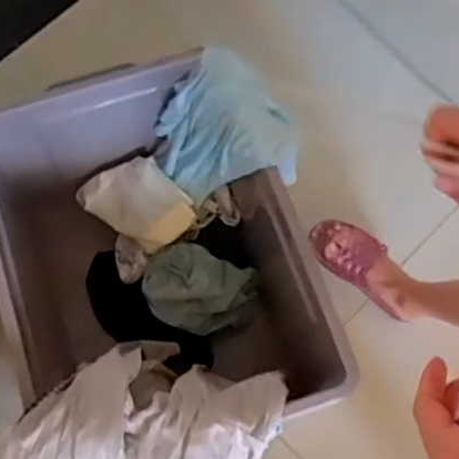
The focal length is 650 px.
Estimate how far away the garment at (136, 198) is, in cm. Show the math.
Edges: (106, 169), (172, 242)
Physical size ≈ 15.4 cm
Size in the image = √((172 - 106)² + (242 - 169)²) = 98 px
Distance from the camera = focal length · physical size / size in the image = 650 · 15.4 / 98 = 102.1 cm
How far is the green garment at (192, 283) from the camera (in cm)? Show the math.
Edges: (141, 288), (256, 288)
Physical size ≈ 17.6 cm
Size in the image = 256 - 141 = 115 px
Distance from the camera = focal length · physical size / size in the image = 650 · 17.6 / 115 = 99.5 cm
